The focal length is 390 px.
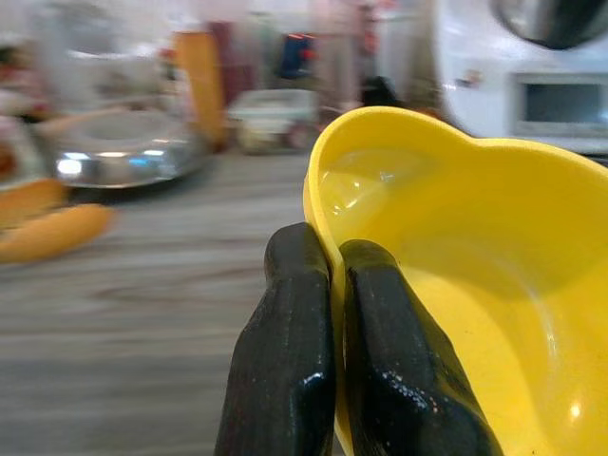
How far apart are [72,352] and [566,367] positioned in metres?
0.25

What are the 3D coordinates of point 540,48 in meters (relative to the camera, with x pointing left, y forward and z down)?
(-0.302, 0.486, -0.229)

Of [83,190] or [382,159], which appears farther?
[83,190]

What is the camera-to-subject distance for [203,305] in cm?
26.3

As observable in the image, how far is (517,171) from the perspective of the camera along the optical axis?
126 millimetres

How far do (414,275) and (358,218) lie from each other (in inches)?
1.33

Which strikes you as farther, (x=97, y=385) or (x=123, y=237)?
(x=123, y=237)

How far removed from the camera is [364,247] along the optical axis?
88 mm

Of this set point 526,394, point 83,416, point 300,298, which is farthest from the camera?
point 83,416

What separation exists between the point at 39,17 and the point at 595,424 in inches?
36.97

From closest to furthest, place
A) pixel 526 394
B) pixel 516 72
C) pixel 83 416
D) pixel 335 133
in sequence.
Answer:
pixel 335 133 < pixel 526 394 < pixel 83 416 < pixel 516 72

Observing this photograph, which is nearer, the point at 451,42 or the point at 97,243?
the point at 97,243

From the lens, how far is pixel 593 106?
0.46m

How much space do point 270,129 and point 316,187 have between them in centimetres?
42.5

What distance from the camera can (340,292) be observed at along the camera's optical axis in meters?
0.08

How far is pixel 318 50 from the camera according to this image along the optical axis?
0.57 metres

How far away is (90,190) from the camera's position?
428 mm

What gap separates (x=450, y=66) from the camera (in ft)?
1.65

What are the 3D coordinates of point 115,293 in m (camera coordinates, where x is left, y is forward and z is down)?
(0.138, 0.278, 0.048)

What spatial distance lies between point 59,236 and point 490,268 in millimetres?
321

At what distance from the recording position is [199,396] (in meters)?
0.20

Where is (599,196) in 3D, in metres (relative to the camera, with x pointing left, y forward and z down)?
(-0.090, 0.115, -0.009)
